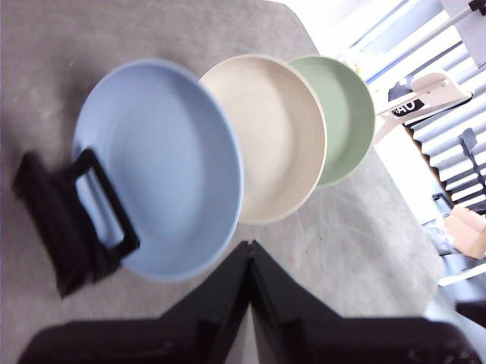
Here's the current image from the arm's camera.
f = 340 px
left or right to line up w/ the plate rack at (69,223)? left
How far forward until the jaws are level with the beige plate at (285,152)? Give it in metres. roughly 0.298 m
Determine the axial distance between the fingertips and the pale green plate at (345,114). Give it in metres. roughly 0.414 m
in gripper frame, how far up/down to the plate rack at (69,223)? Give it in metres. down 0.084 m
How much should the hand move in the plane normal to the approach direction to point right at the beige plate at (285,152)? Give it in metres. right 0.043 m, down 0.040 m
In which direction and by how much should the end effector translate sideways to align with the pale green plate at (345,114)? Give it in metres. right 0.144 m
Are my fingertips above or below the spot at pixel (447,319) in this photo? above
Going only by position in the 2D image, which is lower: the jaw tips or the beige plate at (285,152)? the jaw tips
